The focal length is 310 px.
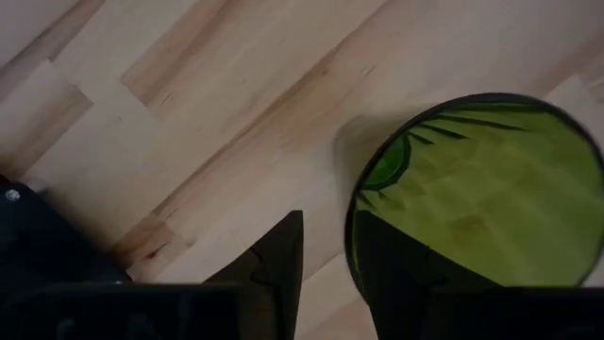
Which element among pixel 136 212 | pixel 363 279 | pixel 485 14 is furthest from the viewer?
pixel 136 212

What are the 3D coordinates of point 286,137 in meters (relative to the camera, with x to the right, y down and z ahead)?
(-0.015, -0.029, 0.252)

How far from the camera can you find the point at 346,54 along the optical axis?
0.237m

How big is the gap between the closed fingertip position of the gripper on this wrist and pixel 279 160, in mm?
153

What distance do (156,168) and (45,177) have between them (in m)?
0.093

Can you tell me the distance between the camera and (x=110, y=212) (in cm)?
26.3

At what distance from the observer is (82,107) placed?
0.241 m

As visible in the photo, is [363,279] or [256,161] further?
[256,161]

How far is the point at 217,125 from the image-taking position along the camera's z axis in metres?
0.248

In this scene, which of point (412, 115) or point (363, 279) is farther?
point (412, 115)

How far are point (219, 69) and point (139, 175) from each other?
0.366 feet

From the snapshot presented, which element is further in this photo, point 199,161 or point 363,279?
point 199,161

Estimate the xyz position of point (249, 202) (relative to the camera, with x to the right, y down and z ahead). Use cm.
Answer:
(-4.7, 2.5, 26.5)

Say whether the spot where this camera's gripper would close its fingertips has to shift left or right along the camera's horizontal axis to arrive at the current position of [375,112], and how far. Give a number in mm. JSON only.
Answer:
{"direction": "right", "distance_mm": 48}

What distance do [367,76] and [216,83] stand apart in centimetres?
11.9

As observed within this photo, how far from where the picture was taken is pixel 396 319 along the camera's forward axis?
0.070 m

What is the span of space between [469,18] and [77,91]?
1.016 feet

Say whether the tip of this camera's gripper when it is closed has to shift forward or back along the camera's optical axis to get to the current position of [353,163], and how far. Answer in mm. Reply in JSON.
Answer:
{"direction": "forward", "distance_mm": 149}

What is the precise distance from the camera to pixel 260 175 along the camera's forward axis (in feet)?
0.851

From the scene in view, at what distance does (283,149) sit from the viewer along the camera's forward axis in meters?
0.255

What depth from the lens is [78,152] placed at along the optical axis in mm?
249

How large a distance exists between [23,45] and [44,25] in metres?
0.024

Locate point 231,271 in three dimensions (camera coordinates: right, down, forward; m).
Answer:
(-0.015, 0.021, 0.064)

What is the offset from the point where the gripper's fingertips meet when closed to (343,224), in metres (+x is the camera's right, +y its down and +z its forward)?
(0.024, 0.026, 0.163)

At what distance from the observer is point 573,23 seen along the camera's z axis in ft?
0.768

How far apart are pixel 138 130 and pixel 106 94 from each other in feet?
0.117

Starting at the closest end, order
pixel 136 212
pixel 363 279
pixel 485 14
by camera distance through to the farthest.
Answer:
1. pixel 363 279
2. pixel 485 14
3. pixel 136 212
